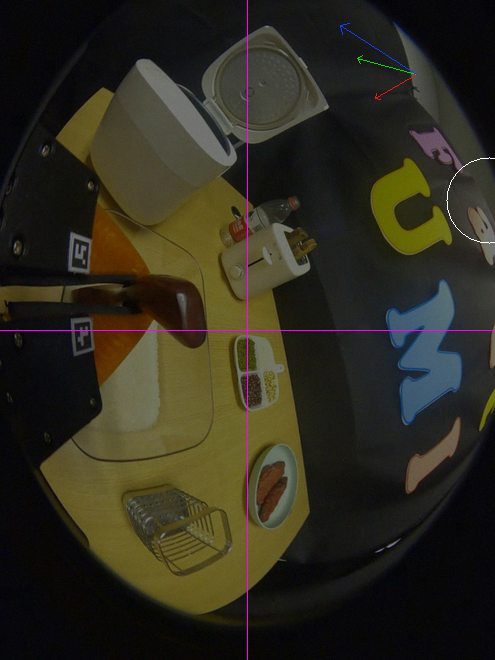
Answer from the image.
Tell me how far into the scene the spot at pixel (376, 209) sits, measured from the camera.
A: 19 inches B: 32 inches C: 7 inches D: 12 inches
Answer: A: 19 inches
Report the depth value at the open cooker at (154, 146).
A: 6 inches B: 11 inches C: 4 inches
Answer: A: 6 inches
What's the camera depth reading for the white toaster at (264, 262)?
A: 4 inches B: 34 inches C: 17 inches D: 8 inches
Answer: C: 17 inches
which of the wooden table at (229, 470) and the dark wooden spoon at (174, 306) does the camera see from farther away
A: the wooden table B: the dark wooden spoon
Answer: A: the wooden table
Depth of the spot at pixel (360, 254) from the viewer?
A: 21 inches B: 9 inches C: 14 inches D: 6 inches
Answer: A: 21 inches
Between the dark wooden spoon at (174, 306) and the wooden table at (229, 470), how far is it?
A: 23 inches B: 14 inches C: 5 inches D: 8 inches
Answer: B: 14 inches
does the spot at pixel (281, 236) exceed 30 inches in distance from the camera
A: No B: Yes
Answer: A: No
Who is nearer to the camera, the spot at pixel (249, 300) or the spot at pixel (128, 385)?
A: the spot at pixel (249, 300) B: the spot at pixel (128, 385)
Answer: B: the spot at pixel (128, 385)
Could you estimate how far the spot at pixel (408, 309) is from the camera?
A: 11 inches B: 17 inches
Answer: B: 17 inches
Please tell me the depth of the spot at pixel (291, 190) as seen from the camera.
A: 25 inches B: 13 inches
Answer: A: 25 inches
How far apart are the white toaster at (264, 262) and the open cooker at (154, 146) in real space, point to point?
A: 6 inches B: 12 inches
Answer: B: 12 inches
